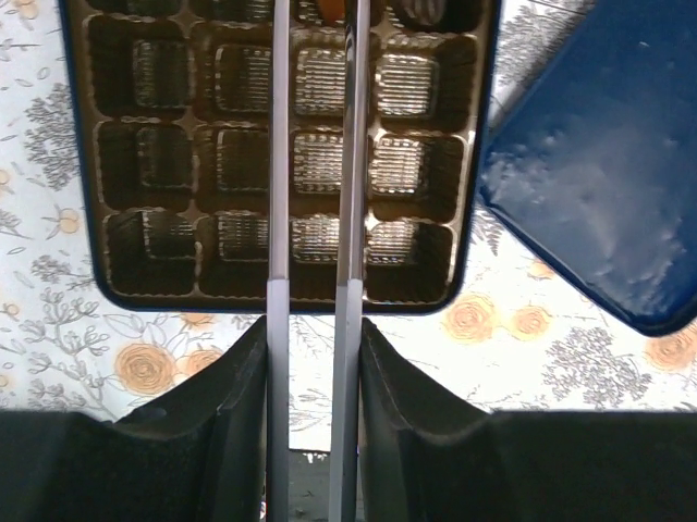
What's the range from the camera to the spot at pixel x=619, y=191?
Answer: Around 28.8 centimeters.
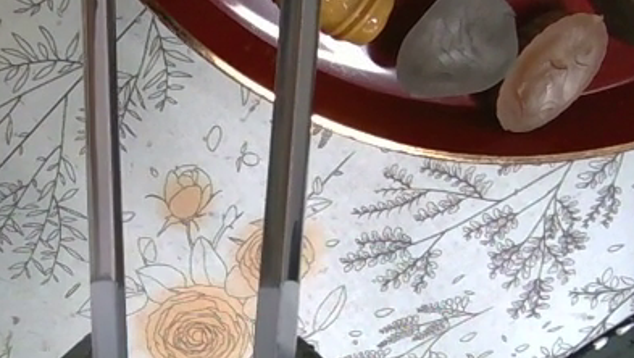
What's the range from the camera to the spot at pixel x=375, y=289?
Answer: Around 25.6 centimeters.
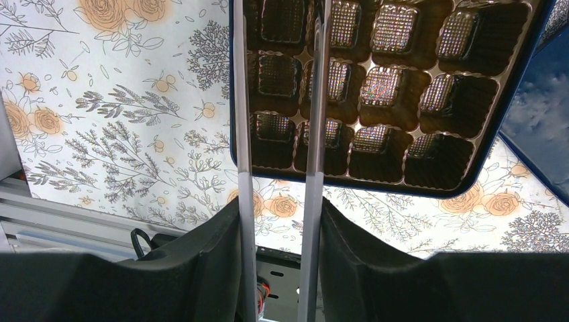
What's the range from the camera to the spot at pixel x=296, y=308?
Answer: Around 36.6 centimeters.
